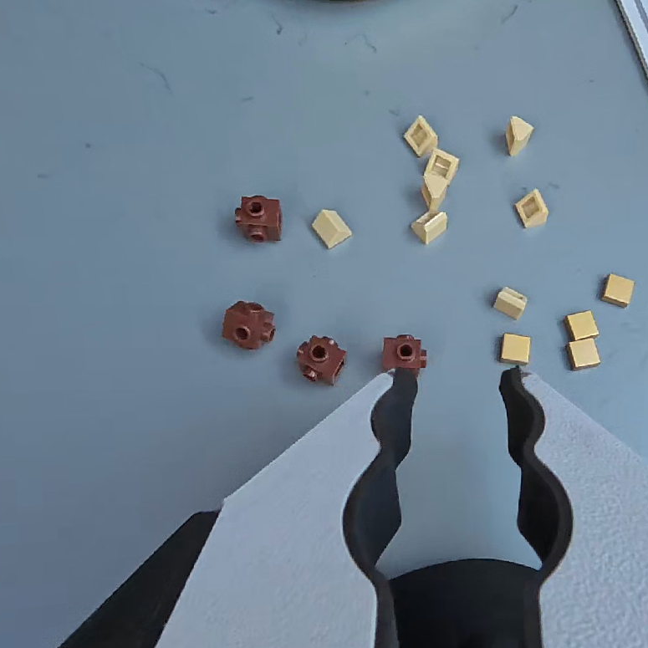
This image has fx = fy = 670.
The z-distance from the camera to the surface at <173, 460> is 17.9 centimeters.
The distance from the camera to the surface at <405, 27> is 22.8 centimeters.
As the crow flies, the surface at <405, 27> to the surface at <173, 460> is 15.0 centimeters.
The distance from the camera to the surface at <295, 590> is 8.0 centimeters.
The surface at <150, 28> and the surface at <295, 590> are 19.3 centimeters apart.
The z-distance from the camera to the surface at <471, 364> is 18.4 centimeters.
